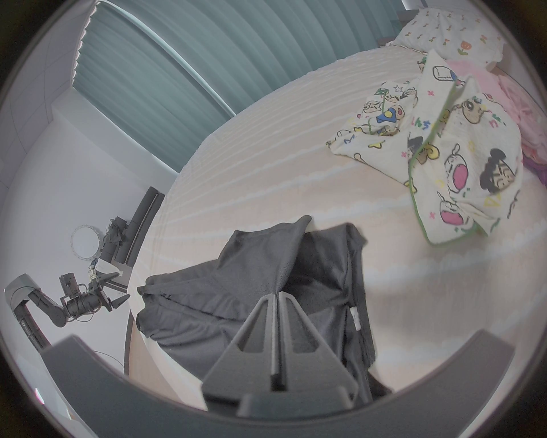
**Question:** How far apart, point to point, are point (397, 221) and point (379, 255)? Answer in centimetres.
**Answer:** They're about 4.3 cm apart.

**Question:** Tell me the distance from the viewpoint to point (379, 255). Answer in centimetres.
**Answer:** Maybe 12.7 cm.

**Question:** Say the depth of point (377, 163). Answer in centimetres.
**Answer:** Looks like 15.7 cm.

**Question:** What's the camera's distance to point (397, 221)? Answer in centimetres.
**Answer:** I'd say 12.9 cm.

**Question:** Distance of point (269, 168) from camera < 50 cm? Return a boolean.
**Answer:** true

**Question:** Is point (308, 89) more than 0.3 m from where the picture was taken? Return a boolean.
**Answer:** true

